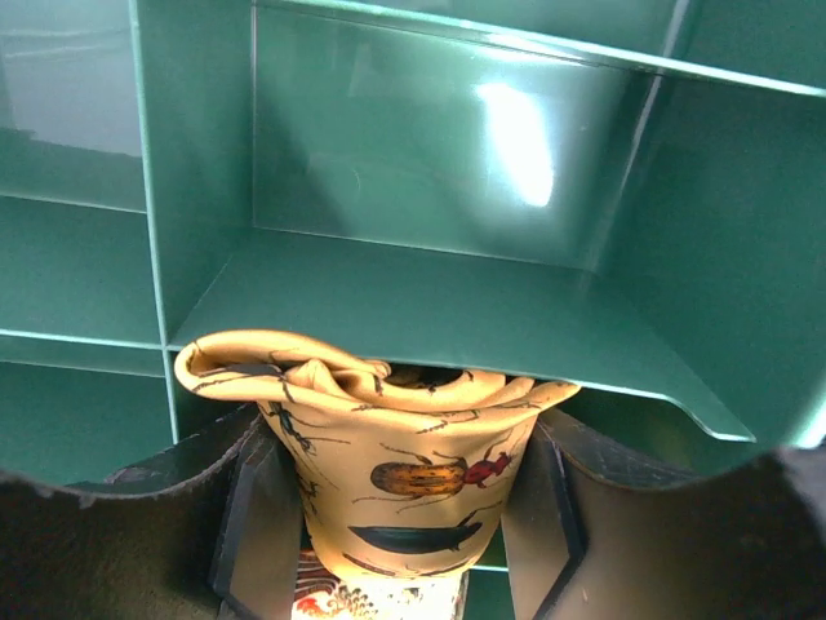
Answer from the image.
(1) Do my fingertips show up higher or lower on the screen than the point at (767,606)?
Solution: higher
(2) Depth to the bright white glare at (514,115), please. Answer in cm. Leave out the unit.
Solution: 14
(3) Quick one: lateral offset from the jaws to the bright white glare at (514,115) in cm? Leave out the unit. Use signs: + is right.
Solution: 3
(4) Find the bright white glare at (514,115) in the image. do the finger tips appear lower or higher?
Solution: lower
